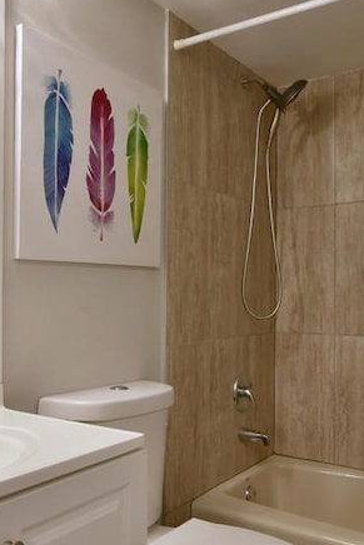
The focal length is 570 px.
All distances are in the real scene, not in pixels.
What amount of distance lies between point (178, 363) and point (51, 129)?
37.5 inches

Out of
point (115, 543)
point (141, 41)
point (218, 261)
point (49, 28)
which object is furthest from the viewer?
point (218, 261)

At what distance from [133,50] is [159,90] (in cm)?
18

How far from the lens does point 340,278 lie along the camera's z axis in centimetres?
269

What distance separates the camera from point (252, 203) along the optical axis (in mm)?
2622

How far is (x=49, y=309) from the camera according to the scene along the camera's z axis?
1.61 meters

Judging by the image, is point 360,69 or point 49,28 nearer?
point 49,28

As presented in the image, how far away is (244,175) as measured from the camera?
257cm

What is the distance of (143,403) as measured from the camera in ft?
5.43

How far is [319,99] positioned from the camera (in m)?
2.76

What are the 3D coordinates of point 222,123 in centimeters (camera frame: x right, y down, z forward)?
(17, -62, 240)

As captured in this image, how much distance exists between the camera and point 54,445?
1043 millimetres

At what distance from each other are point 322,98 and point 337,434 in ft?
5.25

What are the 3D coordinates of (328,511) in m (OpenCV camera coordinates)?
(0.65, 1.08, 2.54)

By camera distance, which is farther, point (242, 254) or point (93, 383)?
point (242, 254)

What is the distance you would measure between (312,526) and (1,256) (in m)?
1.39

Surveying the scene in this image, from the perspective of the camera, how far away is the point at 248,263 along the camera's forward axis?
2.58 m

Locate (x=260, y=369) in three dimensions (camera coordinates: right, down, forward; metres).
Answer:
(0.37, 0.46, 2.68)

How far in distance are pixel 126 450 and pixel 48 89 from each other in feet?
3.31

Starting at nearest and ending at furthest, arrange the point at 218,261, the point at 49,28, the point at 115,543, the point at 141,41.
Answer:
the point at 115,543
the point at 49,28
the point at 141,41
the point at 218,261

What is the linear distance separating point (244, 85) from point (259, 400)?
145 centimetres

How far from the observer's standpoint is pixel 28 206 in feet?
4.95

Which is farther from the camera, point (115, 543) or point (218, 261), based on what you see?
point (218, 261)
